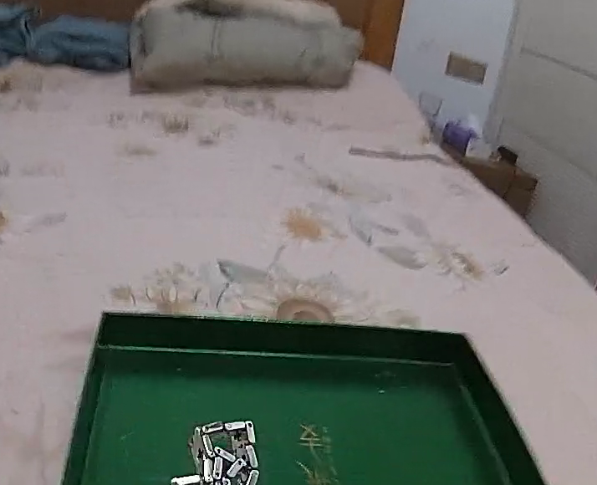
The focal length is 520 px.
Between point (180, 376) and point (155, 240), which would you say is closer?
point (180, 376)

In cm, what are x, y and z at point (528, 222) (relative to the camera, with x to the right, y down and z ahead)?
(80.5, -11.1, 168.9)

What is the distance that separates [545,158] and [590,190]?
0.249m

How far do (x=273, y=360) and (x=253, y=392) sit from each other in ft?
0.129

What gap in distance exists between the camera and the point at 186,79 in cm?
112.2

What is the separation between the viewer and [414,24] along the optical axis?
168.3 cm

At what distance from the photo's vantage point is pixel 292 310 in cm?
44.3

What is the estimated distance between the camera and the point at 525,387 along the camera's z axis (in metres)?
0.427

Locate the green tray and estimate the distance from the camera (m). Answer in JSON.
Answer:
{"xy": [518, 476], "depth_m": 0.313}

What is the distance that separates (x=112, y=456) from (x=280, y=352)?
0.526 ft

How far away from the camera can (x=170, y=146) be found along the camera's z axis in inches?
32.28

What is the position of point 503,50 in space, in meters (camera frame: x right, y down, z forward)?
(0.802, -0.778, 1.801)

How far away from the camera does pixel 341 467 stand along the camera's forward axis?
309 mm

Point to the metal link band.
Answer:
[223, 459]

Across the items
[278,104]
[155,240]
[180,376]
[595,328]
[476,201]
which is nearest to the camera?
[180,376]

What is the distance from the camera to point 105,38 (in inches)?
47.31

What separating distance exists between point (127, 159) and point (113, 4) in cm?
95.8

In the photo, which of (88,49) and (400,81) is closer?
(88,49)

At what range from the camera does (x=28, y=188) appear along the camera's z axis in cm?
60.4
